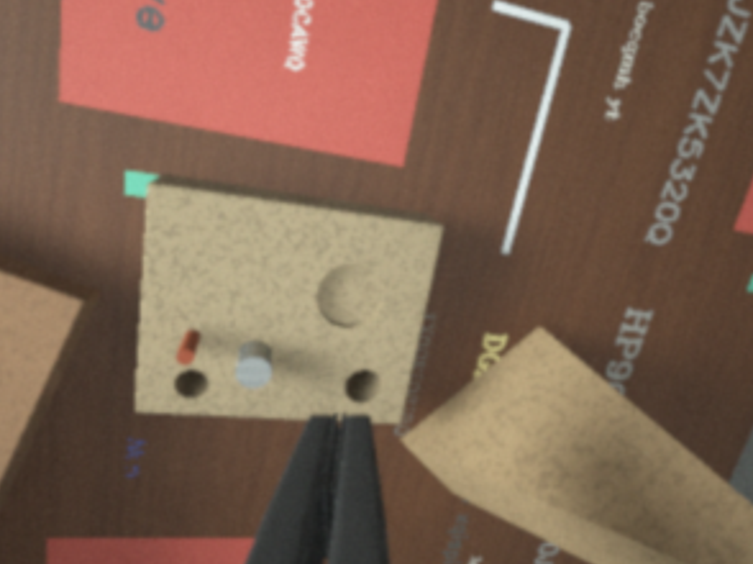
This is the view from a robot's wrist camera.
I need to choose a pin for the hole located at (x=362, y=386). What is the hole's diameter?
1.3 cm
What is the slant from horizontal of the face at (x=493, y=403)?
90°
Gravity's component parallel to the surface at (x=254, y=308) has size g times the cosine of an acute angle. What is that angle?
90°
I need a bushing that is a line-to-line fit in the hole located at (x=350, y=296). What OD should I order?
2.2 cm
